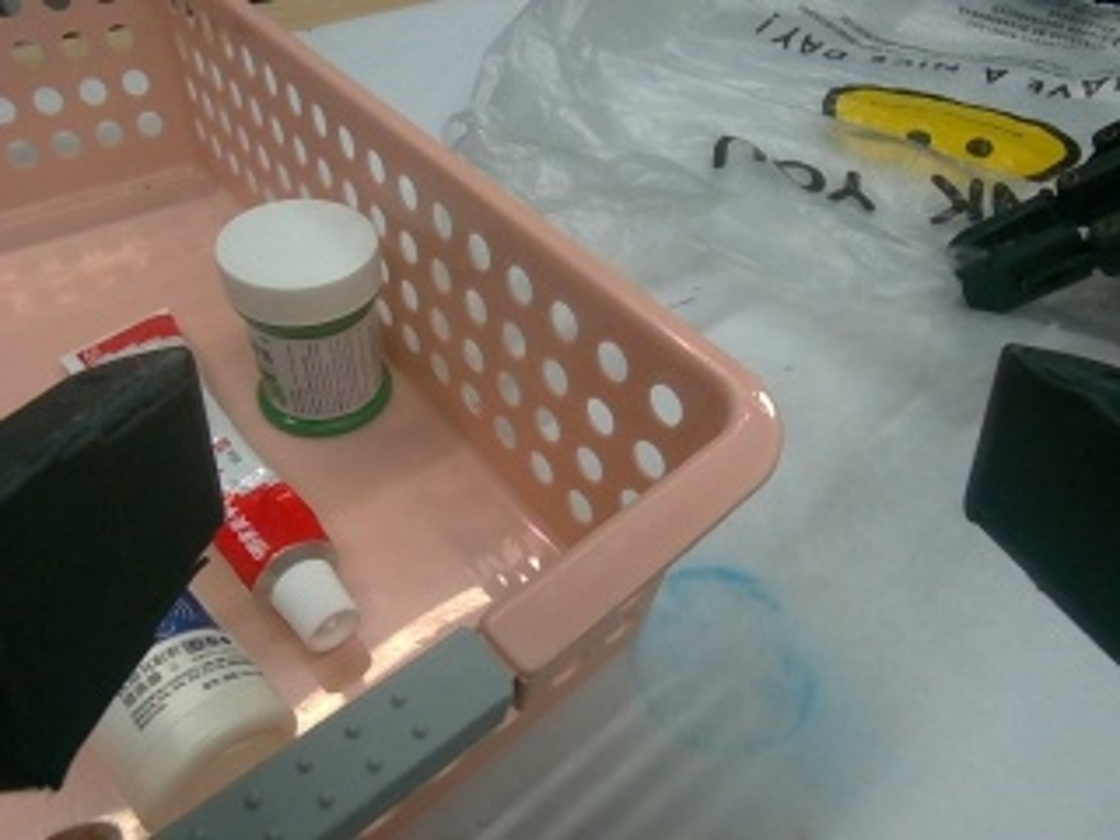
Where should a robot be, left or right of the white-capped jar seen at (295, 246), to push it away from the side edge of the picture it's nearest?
left
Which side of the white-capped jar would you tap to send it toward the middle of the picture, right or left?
left
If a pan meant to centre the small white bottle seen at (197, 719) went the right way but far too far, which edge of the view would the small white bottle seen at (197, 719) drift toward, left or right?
right
